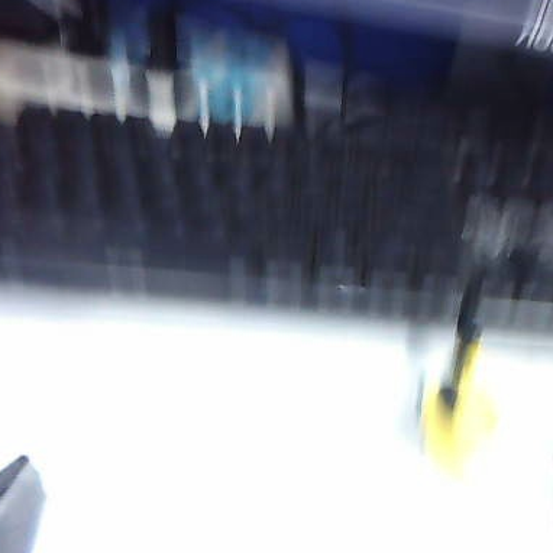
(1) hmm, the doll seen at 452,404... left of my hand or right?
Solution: right
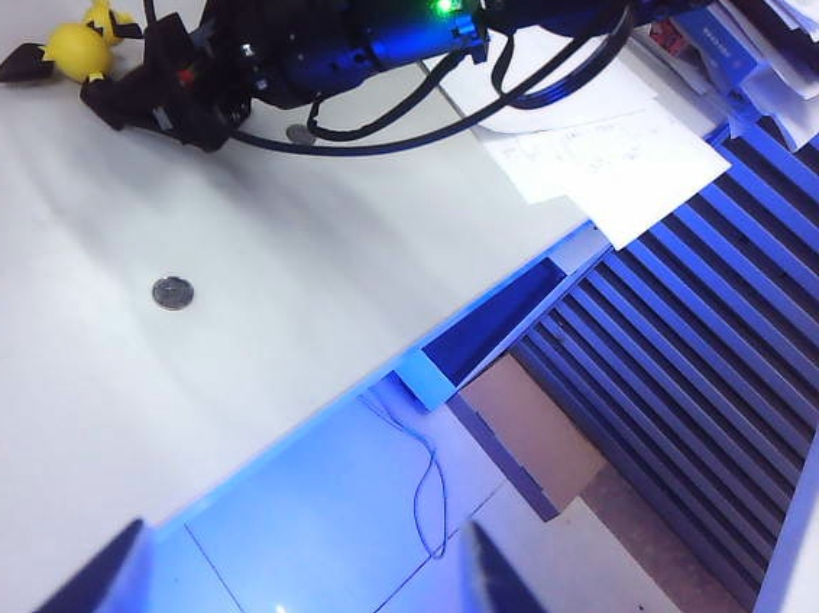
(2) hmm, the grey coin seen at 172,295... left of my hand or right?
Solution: left
